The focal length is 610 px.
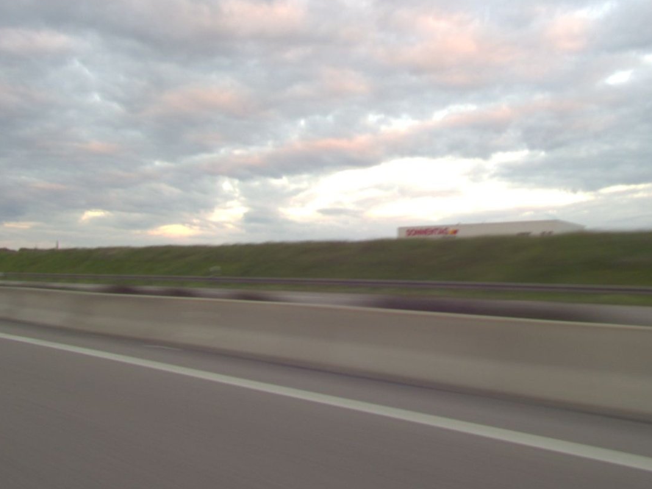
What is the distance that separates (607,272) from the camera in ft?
94.2

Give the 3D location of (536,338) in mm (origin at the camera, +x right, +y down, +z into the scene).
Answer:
(2189, 951, 6232)

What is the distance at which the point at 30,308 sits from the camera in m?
15.2

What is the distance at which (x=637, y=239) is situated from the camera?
29.5m

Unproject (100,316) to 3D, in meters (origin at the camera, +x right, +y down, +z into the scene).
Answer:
(-4.62, 1.43, 12.69)

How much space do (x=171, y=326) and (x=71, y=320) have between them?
3.90 m

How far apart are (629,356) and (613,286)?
19.1m

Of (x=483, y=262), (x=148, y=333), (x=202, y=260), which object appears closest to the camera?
(x=148, y=333)

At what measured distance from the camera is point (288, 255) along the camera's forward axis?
45537mm

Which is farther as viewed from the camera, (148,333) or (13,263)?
(13,263)

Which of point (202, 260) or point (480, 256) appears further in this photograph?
point (202, 260)

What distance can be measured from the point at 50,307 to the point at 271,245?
1435 inches

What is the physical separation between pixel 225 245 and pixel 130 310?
4190 centimetres

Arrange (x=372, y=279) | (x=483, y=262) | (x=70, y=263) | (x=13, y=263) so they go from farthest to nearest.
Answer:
(x=13, y=263) > (x=70, y=263) > (x=372, y=279) > (x=483, y=262)

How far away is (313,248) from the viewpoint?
45138 mm

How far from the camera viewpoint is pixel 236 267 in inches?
1897

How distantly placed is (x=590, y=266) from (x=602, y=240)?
7.57 ft

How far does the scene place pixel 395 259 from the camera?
125 feet

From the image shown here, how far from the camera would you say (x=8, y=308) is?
629 inches

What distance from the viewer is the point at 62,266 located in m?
67.9

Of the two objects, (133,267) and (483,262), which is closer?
(483,262)

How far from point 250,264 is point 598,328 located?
138 ft

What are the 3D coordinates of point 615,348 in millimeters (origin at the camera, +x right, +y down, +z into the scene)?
(2784, 970, 5727)
